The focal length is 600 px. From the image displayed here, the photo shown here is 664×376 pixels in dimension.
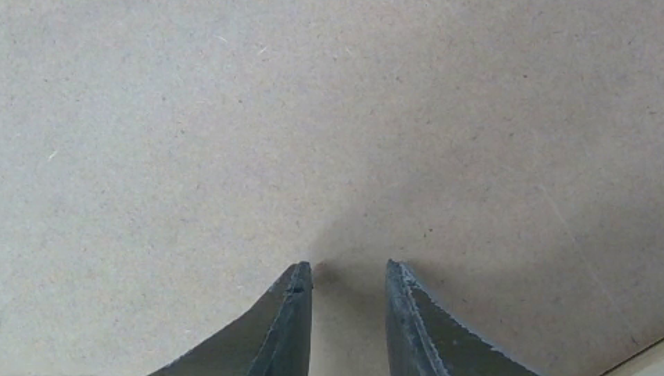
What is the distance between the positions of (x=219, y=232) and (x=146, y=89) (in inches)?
1.65

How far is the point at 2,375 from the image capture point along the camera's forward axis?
6.83 inches

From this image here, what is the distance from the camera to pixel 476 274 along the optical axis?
5.80 inches

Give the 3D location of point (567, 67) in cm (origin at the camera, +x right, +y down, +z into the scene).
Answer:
(5.6, -2.8, 14.0)

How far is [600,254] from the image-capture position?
0.14 m

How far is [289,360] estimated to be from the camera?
97mm

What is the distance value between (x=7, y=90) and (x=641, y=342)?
17.7cm

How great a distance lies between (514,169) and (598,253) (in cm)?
2.8

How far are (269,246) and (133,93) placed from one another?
0.176 ft

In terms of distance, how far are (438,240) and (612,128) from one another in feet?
0.16

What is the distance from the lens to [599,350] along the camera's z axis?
143 millimetres

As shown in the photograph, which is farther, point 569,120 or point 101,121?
point 101,121

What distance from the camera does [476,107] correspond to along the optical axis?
0.474ft

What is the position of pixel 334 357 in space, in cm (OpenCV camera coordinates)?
(0.1, 4.4, 15.5)

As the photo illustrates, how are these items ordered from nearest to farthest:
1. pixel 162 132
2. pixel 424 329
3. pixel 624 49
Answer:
pixel 424 329
pixel 624 49
pixel 162 132

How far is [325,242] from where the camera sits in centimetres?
15.4

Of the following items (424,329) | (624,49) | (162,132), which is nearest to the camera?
(424,329)

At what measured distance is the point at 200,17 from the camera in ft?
0.51

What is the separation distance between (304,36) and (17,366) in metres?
0.12

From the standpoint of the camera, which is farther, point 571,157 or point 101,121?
point 101,121

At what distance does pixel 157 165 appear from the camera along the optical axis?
160 millimetres

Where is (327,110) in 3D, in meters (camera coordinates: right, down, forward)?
(-0.001, -0.019, 0.151)

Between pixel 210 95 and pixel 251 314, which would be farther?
pixel 210 95
